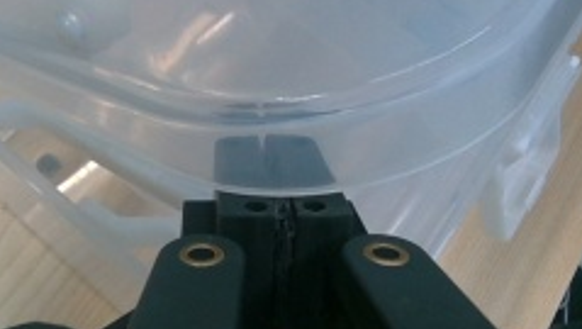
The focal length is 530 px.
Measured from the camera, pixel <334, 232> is 9 centimeters away.
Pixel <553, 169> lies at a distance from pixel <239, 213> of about 30 centimeters.
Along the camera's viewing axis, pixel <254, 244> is 9 centimeters out.
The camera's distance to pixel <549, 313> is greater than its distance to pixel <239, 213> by 20 centimeters.
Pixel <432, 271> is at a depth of 8 centimeters.
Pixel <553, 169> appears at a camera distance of 34 centimeters.
